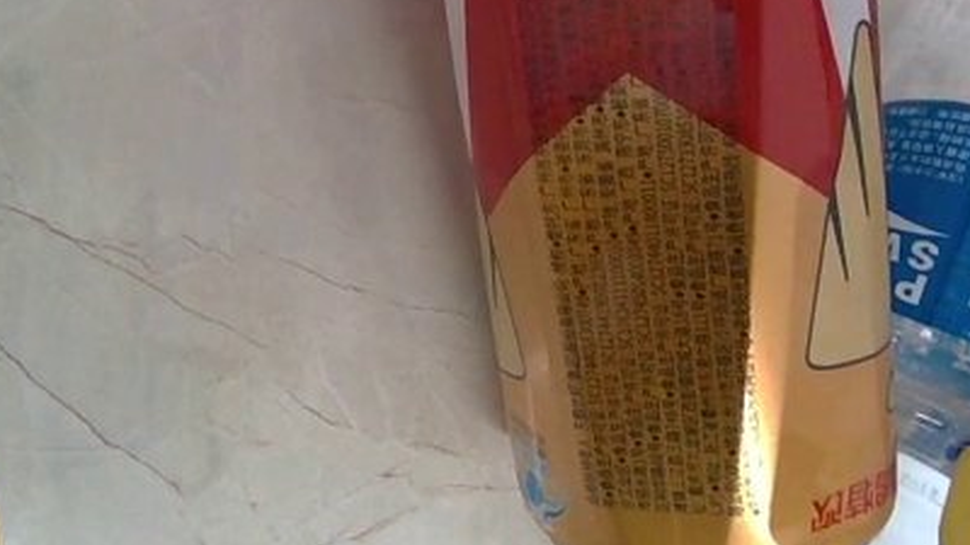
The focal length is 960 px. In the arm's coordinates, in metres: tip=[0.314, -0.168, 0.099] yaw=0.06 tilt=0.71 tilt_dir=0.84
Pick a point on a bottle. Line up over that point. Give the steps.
Bottle: pixel (655, 115)
Going straight down, the gripper lands at: (217, 359)
Gap right in the image ≈ 0.043 m
Gap up in the image ≈ 0.039 m
Image right, in the arm's axes = (cos(yaw), sin(yaw)) = (cos(0.06), sin(0.06)) = (0.998, 0.060)
Image up, in the arm's axes = (-sin(yaw), cos(yaw)) = (-0.060, 0.998)
Move = gap right · image right + gap up · image up = 0.043 · (0.998, 0.060) + 0.039 · (-0.060, 0.998) = (0.041, 0.042) m
New position = tip + move = (0.314, -0.168) + (0.041, 0.042) = (0.355, -0.126) m
Distance to move = √(0.041² + 0.042²) = 0.059 m
Lined up already (within 0.02 m)? 0.059 ≥ 0.02, so no
